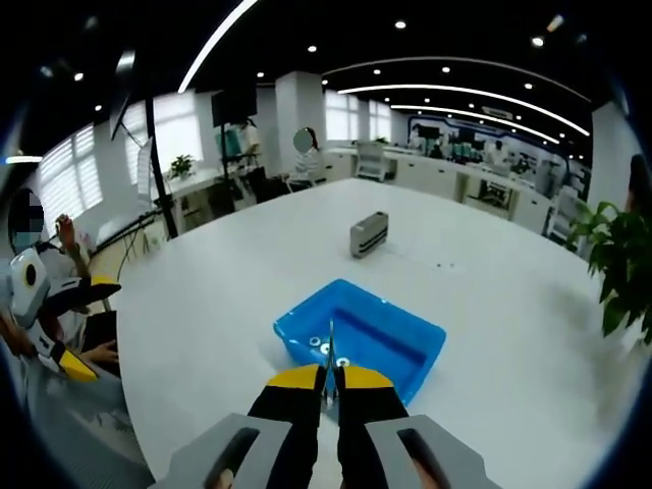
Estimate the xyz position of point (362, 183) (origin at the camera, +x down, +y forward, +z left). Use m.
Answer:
(-0.391, 1.027, -0.169)

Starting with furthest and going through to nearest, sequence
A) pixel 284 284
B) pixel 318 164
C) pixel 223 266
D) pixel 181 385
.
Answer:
pixel 318 164 > pixel 223 266 > pixel 284 284 > pixel 181 385

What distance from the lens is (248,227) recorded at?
0.609 metres

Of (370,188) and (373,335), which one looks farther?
(370,188)

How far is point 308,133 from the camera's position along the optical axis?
196.0 centimetres

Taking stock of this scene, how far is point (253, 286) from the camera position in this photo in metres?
0.378

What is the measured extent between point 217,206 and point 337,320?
262.0 cm

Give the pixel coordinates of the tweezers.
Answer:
(330,369)

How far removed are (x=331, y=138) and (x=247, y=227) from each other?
5.307m

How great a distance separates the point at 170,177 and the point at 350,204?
2.963m

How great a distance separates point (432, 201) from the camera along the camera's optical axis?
2.607 ft

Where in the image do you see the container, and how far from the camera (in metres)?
(373, 331), 0.281 metres

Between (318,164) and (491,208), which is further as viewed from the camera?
(491,208)

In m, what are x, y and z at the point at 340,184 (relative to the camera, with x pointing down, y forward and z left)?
(-0.376, 1.009, -0.060)

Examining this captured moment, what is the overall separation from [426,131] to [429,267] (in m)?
5.558

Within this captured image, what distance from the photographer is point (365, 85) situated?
12.820ft

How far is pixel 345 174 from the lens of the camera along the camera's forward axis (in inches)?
121.73

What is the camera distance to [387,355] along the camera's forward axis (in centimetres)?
25.0

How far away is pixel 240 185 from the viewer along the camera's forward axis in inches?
81.29
